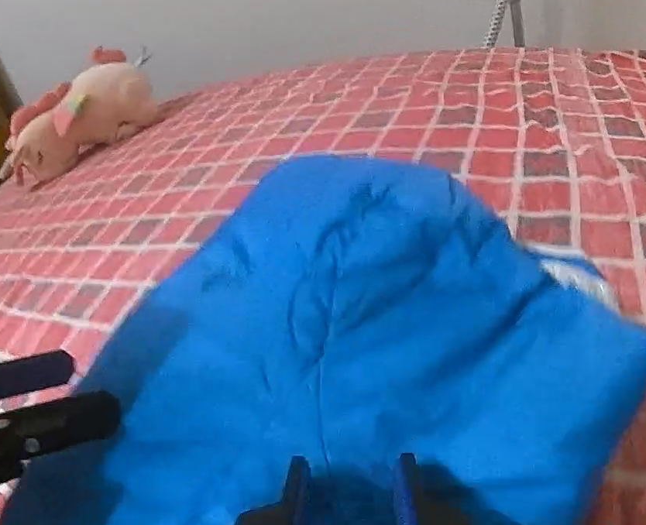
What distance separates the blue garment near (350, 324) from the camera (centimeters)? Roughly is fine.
About 16 cm.
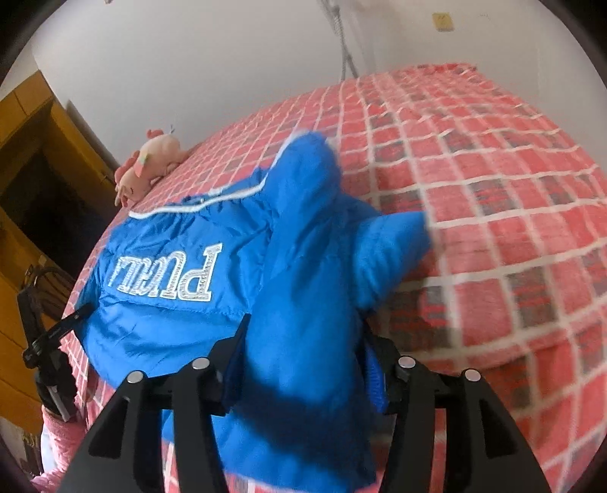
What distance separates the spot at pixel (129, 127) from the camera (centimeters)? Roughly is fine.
About 106 cm.
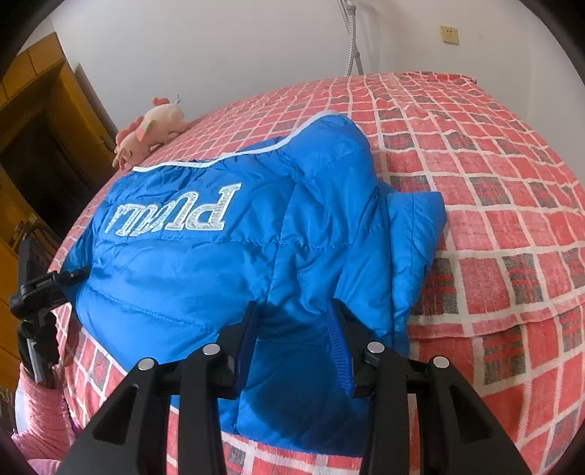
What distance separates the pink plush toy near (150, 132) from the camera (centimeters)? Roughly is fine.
About 57 cm.
